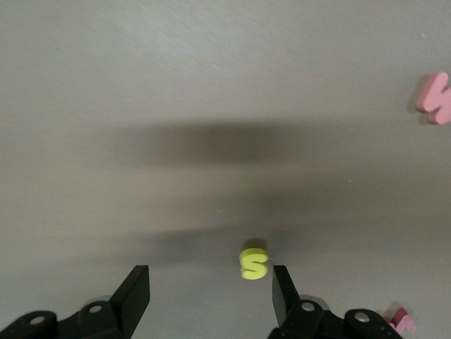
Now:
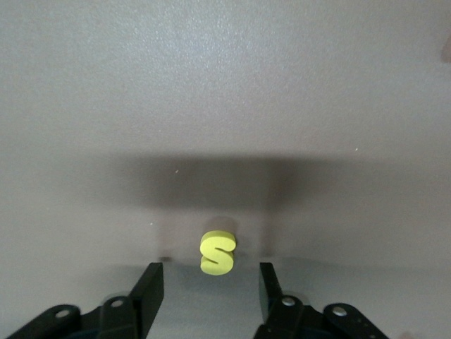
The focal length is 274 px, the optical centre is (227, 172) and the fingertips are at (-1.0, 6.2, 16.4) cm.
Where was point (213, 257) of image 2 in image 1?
[251, 268]
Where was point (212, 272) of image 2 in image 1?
[249, 277]
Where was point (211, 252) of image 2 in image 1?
[249, 264]
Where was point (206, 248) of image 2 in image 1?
[246, 262]
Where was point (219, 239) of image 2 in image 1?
[255, 255]
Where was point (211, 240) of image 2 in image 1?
[249, 256]
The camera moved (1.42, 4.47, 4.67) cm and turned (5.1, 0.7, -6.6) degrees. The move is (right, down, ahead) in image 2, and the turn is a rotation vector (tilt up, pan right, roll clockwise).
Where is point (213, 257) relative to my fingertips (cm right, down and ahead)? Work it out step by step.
Same point in image 1: (251, 268)
Lens distortion: small
With the camera's turn undone = (251, 268) rotated by (-5.1, -0.7, 6.6) degrees = (235, 298)
Parallax in y = 298 - 257 = 41 px
Pixels from centre = 298 - 172 = 126 px
Depth = (focal length * move down - pixels from centre * move ahead) / parallax = (274 * 4.47 - 126 * 4.67) / 41 = (1224.78 - 588.42) / 41 = 636.36 / 41 = 15.5 cm
Right of the camera = (x - centre x) * depth / focal length = (213 - 227) * 15.5 / 274 = -0.8 cm
Down from the camera = (y - centre y) * depth / focal length = (257 - 172) * 15.5 / 274 = 4.8 cm
From the fingertips = (right, down, depth) - fingertips = (-0.8, 4.8, 15.5) - (-1.0, 6.2, 16.4) = (0.2, -1.4, -0.9) cm
If I closed now, would that point be between the fingertips? maybe
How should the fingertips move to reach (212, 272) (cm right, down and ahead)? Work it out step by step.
Same point in image 1: (249, 277)
Lens distortion: small
With the camera's turn undone = (249, 277) rotated by (-5.1, -0.7, 6.6) degrees = (232, 308)
Parallax in y = 308 - 272 = 36 px
Pixels from centre = 308 - 172 = 136 px
Depth = (focal length * move down - pixels from centre * move ahead) / parallax = (274 * 4.47 - 136 * 4.67) / 36 = (1224.78 - 635.12) / 36 = 589.66 / 36 = 16.4 cm
Right of the camera = (x - centre x) * depth / focal length = (212 - 227) * 16.4 / 274 = -0.9 cm
Down from the camera = (y - centre y) * depth / focal length = (272 - 172) * 16.4 / 274 = 6.0 cm
From the fingertips = (right, down, depth) - fingertips = (-0.9, 6.0, 16.4) - (-1.0, 6.2, 16.4) = (0.1, -0.2, 0.0) cm
If I closed now, would that point be between the fingertips? yes
